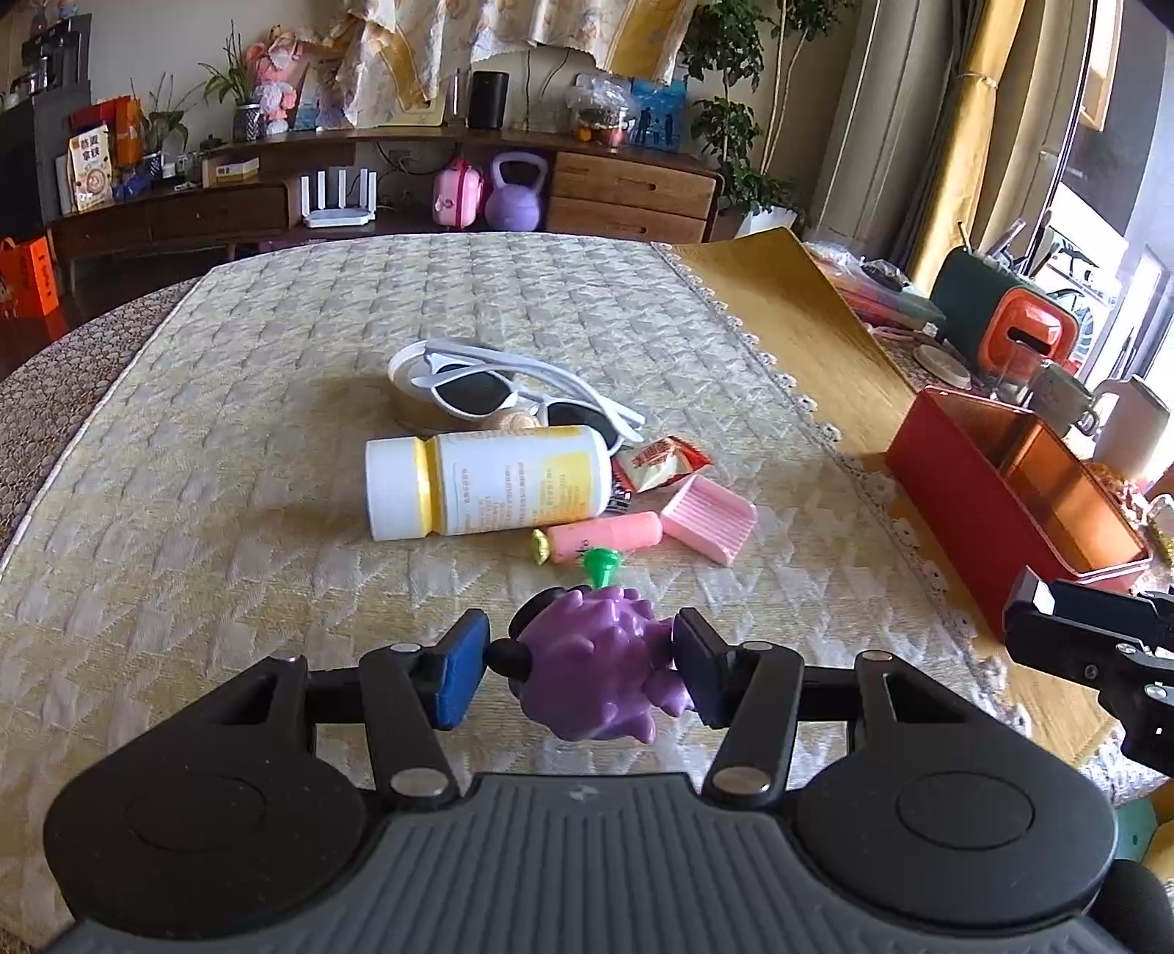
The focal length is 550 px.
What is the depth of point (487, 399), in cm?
28.2
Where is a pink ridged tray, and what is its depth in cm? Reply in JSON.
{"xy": [709, 518], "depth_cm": 28.3}
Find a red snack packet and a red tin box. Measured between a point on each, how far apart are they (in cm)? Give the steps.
Red snack packet: pixel (661, 463), depth ≈ 28.6 cm
Red tin box: pixel (1013, 507), depth ≈ 24.5 cm
Difference across the image ≈ 21.0 cm
Depth difference = 28.6 - 24.5 = 4.1 cm
Total distance = √(difference across the image² + depth difference²) = √(21.0² + 4.1²) = 21.4 cm
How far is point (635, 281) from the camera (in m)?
0.533
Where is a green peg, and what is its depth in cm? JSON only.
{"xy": [602, 566], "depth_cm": 23.8}
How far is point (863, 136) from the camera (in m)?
1.333
